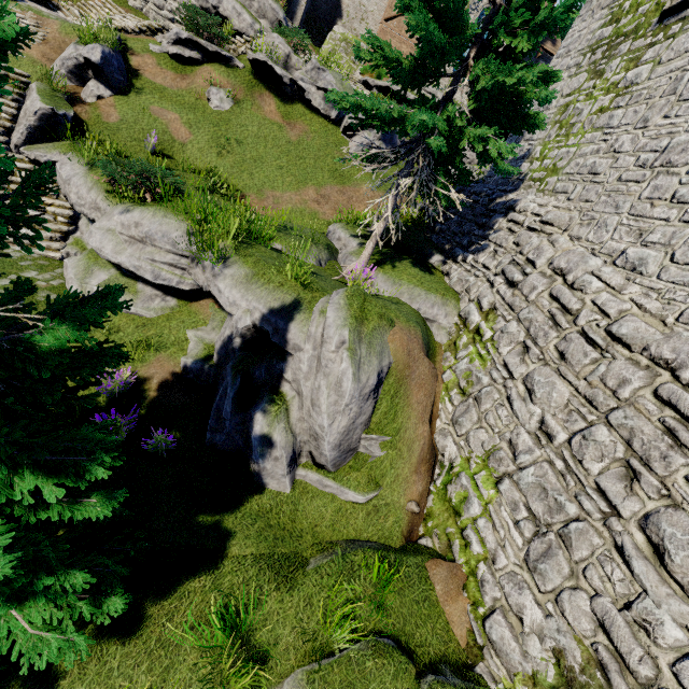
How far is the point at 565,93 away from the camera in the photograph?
32.9 feet

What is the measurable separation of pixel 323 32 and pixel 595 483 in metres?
36.4

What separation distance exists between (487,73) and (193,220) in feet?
22.9

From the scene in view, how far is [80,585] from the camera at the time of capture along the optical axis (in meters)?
2.85

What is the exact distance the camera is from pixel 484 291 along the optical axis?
841 centimetres

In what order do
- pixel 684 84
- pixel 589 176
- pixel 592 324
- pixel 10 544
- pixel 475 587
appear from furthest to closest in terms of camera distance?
1. pixel 589 176
2. pixel 684 84
3. pixel 592 324
4. pixel 475 587
5. pixel 10 544

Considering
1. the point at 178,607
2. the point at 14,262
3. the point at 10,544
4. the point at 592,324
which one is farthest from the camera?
the point at 14,262

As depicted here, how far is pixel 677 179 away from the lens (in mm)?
5660

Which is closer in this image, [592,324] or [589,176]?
[592,324]

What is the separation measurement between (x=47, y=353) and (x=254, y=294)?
3860 millimetres

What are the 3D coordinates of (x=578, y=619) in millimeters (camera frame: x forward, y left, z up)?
(4078, -2772, -3256)

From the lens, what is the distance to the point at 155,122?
13492 millimetres

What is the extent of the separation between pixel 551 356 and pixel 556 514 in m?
2.52

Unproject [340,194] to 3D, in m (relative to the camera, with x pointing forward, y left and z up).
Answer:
(15.58, 0.17, 6.79)

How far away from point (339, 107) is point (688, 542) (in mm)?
9592

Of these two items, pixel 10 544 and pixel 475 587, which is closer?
pixel 10 544

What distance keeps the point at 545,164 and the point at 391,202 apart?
15.3 ft

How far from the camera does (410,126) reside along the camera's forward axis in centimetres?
748

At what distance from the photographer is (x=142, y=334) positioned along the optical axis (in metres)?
7.45

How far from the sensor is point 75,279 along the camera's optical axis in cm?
874

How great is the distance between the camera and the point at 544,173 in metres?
9.43

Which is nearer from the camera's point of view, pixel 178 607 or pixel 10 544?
pixel 10 544

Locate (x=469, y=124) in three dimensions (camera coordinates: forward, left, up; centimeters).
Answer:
(2077, -756, 1327)
